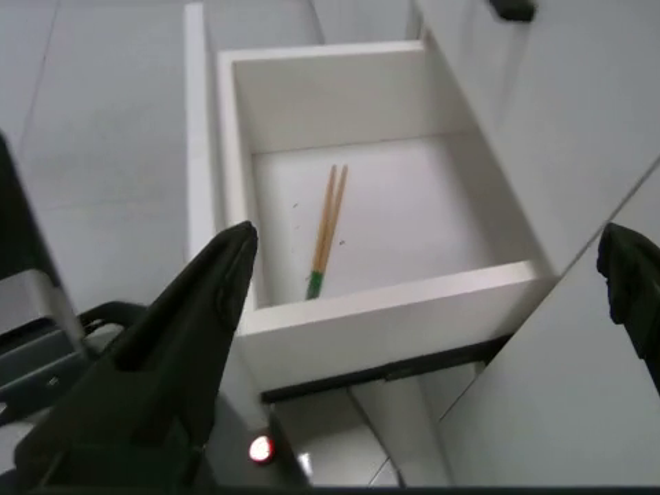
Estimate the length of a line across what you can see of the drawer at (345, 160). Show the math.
Physical span ≈ 33.4 cm
Opposite edges: (319, 47), (393, 361)
Span in pixels = sqrt((393 - 319)^2 + (361 - 47)^2) = 323 px
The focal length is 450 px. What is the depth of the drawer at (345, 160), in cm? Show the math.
Distance = focal length * physical span / span in pixels = 450 * 33.4 / 323 = 46.5 cm
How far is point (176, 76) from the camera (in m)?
1.106
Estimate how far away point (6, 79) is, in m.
1.080
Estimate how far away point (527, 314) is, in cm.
40.0
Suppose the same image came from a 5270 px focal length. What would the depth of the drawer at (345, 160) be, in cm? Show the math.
Distance = focal length * physical span / span in pixels = 5270 * 33.4 / 323 = 544.9 cm
